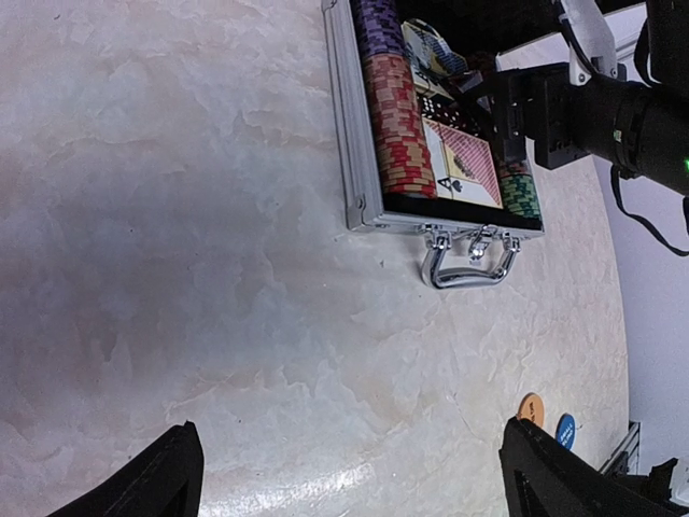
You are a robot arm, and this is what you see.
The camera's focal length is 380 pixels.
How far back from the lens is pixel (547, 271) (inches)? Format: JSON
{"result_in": 14.9}
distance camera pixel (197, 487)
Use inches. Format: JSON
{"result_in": 3.5}
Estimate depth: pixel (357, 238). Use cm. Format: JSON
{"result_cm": 24.0}
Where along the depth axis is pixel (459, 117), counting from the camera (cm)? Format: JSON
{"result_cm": 30.2}
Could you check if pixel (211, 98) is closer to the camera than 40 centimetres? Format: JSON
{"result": true}
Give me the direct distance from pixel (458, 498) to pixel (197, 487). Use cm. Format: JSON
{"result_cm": 23.6}
